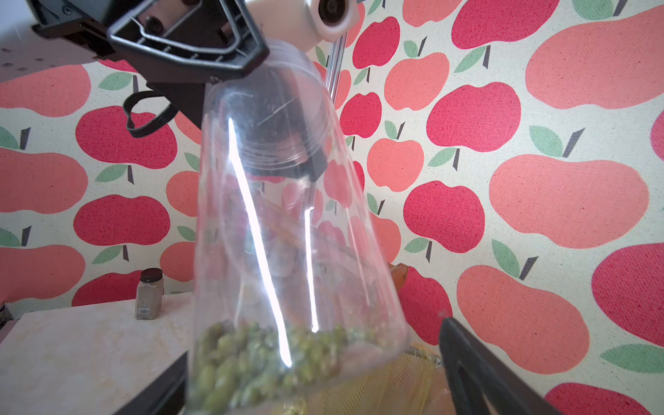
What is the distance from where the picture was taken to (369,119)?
73.0cm

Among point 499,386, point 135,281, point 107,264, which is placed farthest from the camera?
point 135,281

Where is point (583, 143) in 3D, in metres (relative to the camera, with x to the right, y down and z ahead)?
(0.398, -0.084, 0.368)

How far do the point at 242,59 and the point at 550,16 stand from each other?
598mm

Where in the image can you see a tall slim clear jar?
(287, 215)

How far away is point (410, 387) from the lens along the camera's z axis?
26.3 centimetres

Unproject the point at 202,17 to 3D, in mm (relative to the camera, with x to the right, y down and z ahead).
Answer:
(-59, -76, 103)

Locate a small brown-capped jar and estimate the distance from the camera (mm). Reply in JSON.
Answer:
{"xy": [149, 295], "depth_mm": 554}

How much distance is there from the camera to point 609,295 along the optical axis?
333 mm

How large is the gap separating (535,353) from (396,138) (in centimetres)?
50.0

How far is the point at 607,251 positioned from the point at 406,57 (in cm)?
57.1

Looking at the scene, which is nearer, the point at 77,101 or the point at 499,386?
the point at 499,386

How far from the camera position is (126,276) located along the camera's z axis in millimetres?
646

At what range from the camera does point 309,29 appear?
6.21 inches

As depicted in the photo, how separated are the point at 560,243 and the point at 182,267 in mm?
915

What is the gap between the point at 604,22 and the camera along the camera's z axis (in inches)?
14.34

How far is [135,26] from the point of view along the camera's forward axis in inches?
3.85

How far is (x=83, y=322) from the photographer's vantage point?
1.717 feet

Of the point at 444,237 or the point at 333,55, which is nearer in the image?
the point at 444,237
